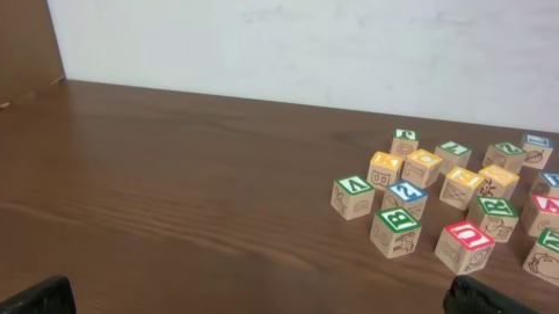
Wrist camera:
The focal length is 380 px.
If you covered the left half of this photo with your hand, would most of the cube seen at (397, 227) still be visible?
yes
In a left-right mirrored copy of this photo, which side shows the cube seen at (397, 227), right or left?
left
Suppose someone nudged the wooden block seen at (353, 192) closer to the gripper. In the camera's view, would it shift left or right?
left
